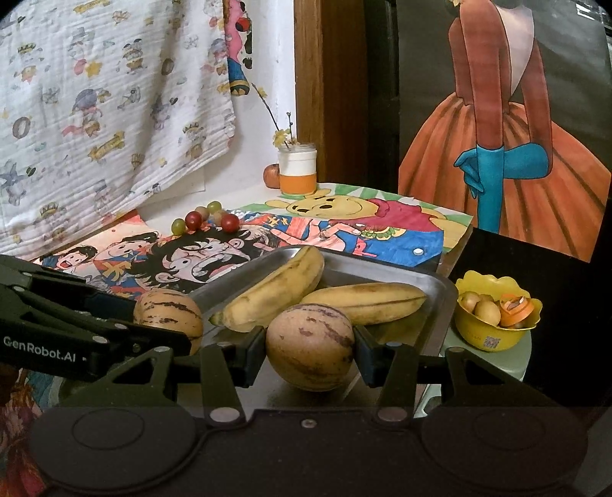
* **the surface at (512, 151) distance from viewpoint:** 0.517 m
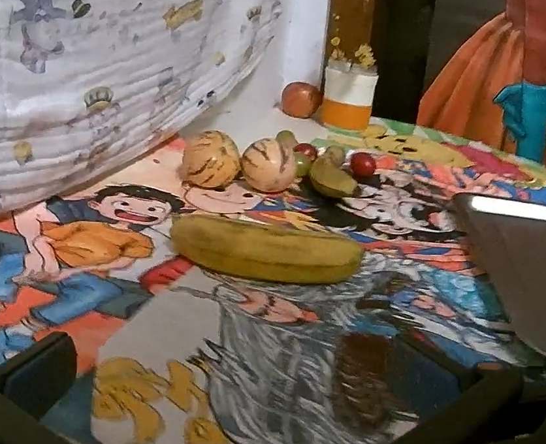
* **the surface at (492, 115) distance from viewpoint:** 0.944 m
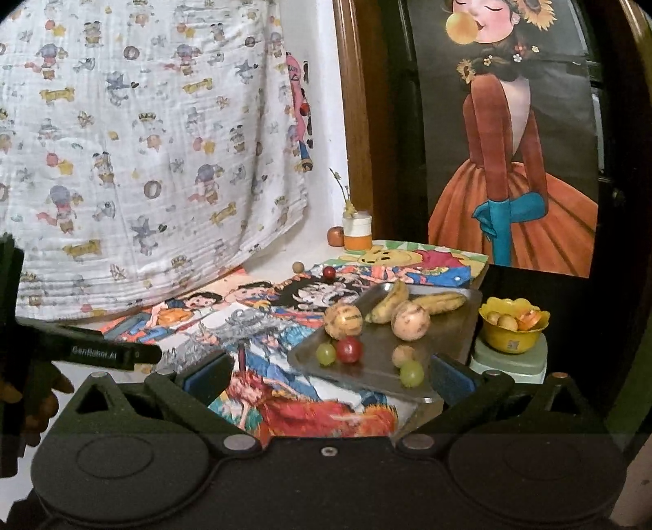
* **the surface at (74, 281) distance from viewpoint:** 0.387 m
